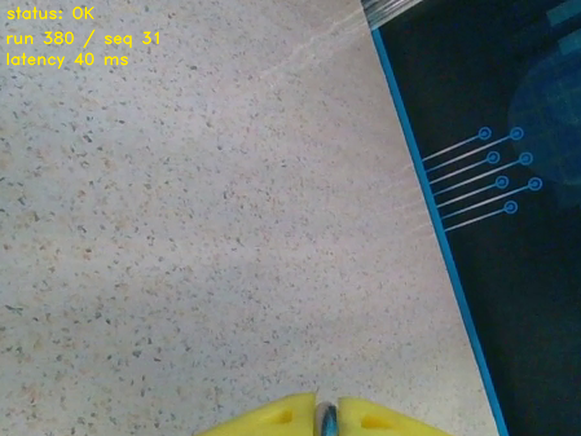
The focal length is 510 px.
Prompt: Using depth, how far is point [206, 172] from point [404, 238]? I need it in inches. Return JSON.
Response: {"estimate_in": 11.7}

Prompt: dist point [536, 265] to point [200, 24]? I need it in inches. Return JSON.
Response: {"estimate_in": 19.9}

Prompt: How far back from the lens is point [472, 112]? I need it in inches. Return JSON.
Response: {"estimate_in": 27.7}

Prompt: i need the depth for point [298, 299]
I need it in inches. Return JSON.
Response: {"estimate_in": 14.3}

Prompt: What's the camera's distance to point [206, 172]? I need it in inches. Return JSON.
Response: {"estimate_in": 13.1}

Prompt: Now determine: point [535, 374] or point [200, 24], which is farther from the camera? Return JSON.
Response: {"estimate": "point [535, 374]"}

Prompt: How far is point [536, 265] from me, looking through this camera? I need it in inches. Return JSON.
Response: {"estimate_in": 25.1}

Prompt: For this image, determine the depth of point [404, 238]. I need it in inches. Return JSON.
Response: {"estimate_in": 22.1}

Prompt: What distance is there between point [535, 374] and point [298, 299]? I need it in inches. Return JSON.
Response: {"estimate_in": 17.1}

